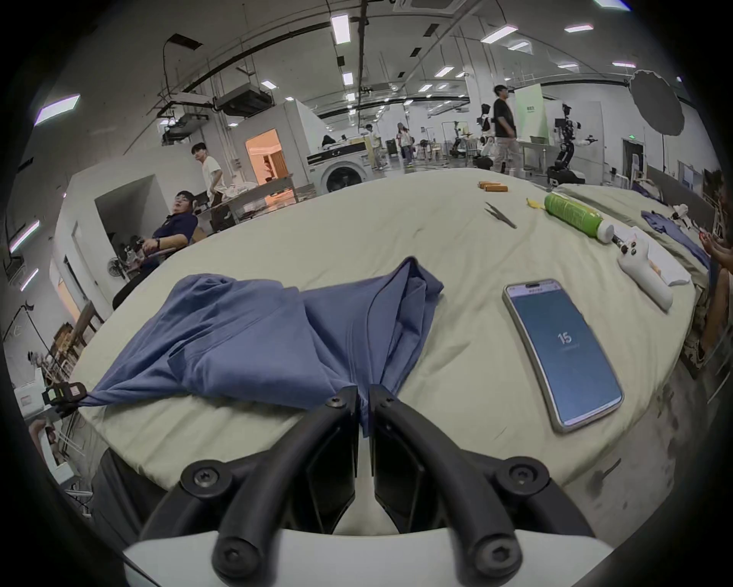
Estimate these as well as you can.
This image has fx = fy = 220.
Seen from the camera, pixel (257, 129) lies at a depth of 195.8 inches.
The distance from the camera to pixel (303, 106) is 201.3 inches.
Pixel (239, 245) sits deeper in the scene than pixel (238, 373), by 19.2 inches.
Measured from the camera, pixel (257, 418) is 6.2 inches away.
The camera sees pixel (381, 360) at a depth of 6.2 inches.
